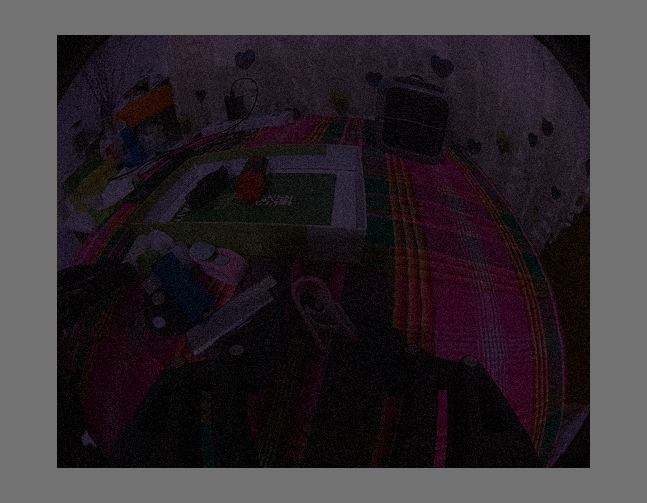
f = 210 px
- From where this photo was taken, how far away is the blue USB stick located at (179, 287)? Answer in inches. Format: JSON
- {"estimate_in": 4.4}
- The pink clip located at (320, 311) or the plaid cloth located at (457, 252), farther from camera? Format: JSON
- {"estimate": "plaid cloth"}
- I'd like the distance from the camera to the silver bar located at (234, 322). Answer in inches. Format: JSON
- {"estimate_in": 4.5}
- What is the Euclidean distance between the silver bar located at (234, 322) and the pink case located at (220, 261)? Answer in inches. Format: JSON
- {"estimate_in": 1.8}
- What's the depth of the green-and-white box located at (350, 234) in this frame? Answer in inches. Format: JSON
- {"estimate_in": 5.0}
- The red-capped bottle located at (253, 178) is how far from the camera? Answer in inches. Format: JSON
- {"estimate_in": 7.1}
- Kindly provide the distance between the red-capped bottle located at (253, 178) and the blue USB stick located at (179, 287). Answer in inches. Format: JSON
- {"estimate_in": 4.8}
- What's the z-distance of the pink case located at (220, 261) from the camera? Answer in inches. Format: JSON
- {"estimate_in": 5.3}
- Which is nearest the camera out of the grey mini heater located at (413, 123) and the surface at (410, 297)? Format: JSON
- {"estimate": "surface at (410, 297)"}
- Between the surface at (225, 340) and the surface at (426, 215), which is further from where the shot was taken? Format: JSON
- {"estimate": "surface at (426, 215)"}
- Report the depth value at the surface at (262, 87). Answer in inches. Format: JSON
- {"estimate_in": 15.7}
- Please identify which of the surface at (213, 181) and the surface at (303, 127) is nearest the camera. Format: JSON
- {"estimate": "surface at (213, 181)"}
